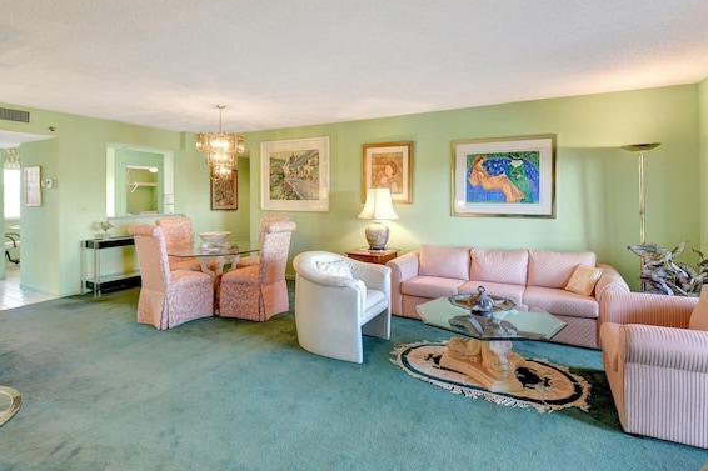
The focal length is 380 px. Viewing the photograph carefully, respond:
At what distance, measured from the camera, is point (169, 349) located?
3464mm

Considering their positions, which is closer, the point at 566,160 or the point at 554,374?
the point at 554,374

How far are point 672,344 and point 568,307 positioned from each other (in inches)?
58.1

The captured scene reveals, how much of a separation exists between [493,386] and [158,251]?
3.34 meters

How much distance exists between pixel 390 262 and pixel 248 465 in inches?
107

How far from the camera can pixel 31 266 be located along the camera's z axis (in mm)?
5621

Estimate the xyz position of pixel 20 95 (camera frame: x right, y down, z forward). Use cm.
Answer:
(-367, -155, 425)

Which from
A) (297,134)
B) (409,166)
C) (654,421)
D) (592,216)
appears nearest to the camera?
(654,421)

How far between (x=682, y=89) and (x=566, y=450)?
12.4ft

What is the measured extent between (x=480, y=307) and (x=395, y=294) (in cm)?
161

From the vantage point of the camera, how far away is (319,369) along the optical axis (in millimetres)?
3024

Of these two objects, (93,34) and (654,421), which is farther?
(93,34)

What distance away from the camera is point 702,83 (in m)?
3.62

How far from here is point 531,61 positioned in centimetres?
316

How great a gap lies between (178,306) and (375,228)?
2473 millimetres

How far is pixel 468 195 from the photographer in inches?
187

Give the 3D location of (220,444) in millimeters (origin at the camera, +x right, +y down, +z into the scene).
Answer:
(-721, 1132, 2112)

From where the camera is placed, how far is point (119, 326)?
13.4 ft

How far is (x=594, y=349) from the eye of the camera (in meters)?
3.40

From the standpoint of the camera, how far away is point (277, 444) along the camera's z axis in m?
2.11

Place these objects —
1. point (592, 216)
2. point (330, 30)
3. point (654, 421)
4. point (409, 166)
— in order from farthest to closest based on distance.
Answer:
point (409, 166) → point (592, 216) → point (330, 30) → point (654, 421)

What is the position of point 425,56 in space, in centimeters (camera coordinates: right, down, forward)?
(58, -145, 307)
